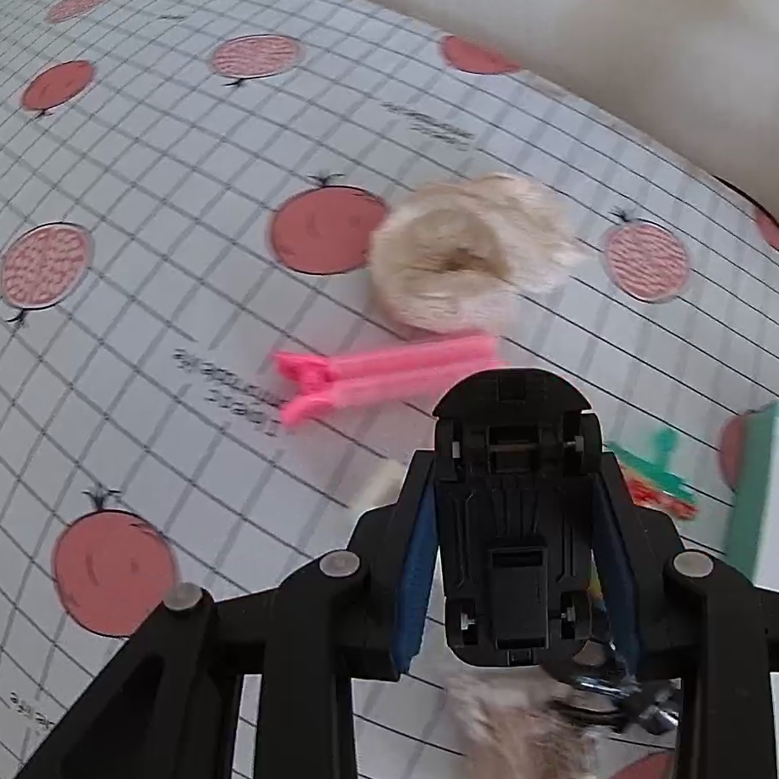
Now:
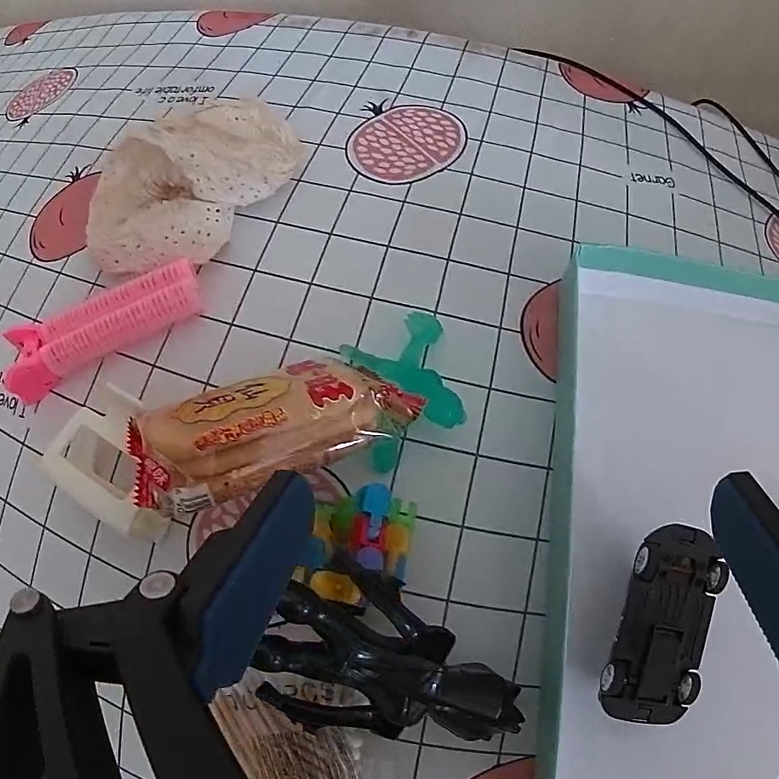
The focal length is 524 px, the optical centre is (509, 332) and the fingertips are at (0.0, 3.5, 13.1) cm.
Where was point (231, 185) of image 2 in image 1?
[545, 282]
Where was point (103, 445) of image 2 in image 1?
[391, 489]
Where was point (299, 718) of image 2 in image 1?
[573, 720]
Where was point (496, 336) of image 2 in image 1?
[704, 451]
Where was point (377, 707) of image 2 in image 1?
[627, 711]
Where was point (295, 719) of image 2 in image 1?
[569, 721]
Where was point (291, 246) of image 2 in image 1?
[566, 339]
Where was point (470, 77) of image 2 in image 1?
[692, 205]
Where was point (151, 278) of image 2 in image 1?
[461, 347]
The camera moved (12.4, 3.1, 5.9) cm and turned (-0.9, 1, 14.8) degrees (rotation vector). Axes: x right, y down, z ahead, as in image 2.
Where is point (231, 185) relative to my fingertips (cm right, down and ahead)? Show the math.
Same point in image 1: (545, 282)
Lens distortion: too large to triangulate
Depth by eye ≈ 19.7 cm
Right of the camera ≈ -12.0 cm
Down from the camera ≈ -6.4 cm
From the fingertips = (right, down, depth) − fingertips = (-12.0, -6.4, 19.7) − (0.0, 3.5, 13.1) = (-12.0, -9.9, 6.6) cm
Between the fingers? no
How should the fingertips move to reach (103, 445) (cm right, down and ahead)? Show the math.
Same point in image 1: (391, 489)
Lens distortion: too large to triangulate
Depth by eye ≈ 15.0 cm
Right of the camera ≈ -15.3 cm
Down from the camera ≈ 4.2 cm
From the fingertips = (right, down, depth) − fingertips = (-15.3, 4.2, 15.0) − (0.0, 3.5, 13.1) = (-15.3, 0.7, 1.9) cm
Between the fingers? no
